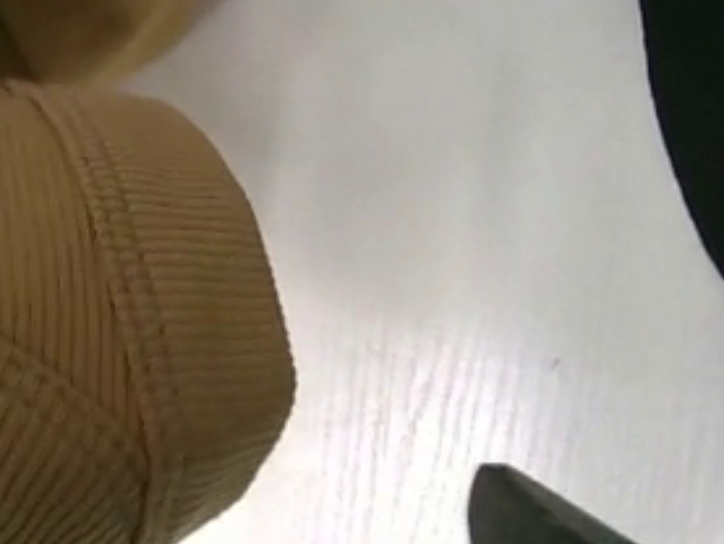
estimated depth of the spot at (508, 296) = 27 centimeters
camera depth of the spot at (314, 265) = 31 centimeters
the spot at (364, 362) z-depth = 29 centimeters
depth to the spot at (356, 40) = 31 centimeters
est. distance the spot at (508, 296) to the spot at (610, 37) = 7 centimeters
